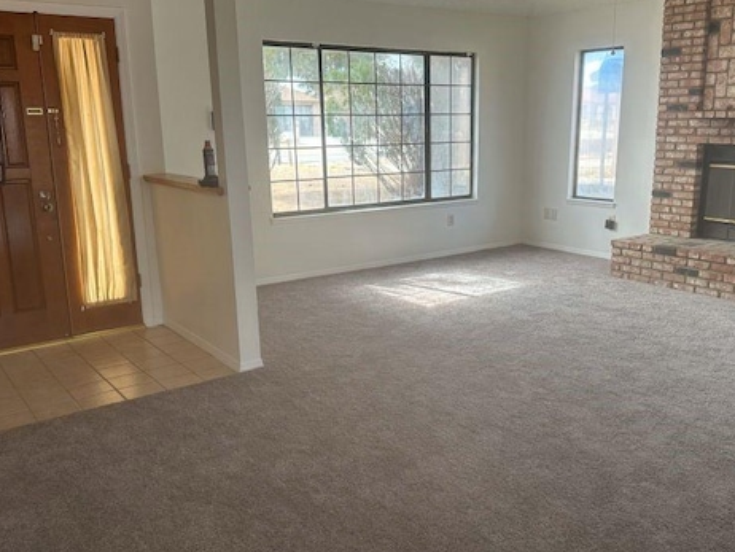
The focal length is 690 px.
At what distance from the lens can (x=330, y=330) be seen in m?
4.66

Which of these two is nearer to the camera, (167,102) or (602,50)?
(167,102)

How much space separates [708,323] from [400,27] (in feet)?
12.3

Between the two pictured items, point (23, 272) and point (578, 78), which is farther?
point (578, 78)

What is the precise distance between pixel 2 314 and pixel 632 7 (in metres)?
5.66

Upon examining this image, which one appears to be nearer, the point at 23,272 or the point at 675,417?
the point at 675,417

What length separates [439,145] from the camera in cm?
691

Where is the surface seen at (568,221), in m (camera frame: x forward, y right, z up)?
(7.13, 2.13, 0.57)

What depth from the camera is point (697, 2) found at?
549cm

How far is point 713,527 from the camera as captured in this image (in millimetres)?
2280

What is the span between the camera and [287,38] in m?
5.73

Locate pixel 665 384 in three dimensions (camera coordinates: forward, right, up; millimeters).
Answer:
(3535, 1574, -571)

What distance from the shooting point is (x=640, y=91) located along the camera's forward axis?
20.3ft

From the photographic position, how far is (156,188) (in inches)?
183

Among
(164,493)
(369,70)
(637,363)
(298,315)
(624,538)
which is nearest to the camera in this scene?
(624,538)

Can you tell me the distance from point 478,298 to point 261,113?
2307mm

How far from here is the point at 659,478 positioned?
2608 mm

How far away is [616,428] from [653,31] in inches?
171

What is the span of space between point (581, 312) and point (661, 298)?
802 millimetres

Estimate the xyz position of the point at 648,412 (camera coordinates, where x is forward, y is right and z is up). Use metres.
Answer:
(3.19, 1.34, -0.65)

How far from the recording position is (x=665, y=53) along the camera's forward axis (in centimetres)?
580

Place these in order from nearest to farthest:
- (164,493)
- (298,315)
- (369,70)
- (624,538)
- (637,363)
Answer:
1. (624,538)
2. (164,493)
3. (637,363)
4. (298,315)
5. (369,70)

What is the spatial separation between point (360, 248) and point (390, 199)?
0.60 meters
